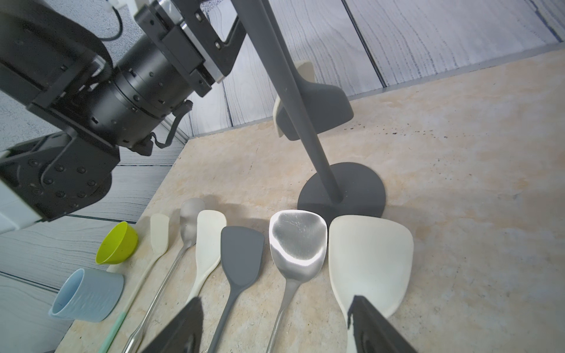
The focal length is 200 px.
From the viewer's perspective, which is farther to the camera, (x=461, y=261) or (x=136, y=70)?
(x=461, y=261)

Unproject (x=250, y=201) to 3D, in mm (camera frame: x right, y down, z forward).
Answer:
(-59, 27, 416)

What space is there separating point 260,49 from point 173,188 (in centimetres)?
57.7

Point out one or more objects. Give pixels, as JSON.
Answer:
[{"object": "cream spatula", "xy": [306, 69]}, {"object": "grey spatula", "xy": [327, 104]}]

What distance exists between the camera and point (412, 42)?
34.3 cm

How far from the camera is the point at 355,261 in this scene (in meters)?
0.230

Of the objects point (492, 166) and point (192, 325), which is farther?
point (492, 166)

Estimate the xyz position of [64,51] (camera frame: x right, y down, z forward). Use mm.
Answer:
(-159, -95, 147)

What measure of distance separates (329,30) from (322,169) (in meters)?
0.288

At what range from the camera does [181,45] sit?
6.11 inches

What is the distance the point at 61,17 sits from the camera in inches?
5.63

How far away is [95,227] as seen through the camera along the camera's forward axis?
0.602m

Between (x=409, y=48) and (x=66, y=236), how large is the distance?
929 millimetres

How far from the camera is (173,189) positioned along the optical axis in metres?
0.615

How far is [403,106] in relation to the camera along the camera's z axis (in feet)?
1.151

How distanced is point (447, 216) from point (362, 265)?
11.9cm

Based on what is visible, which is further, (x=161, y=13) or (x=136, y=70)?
(x=136, y=70)

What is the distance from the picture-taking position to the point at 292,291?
0.906 feet
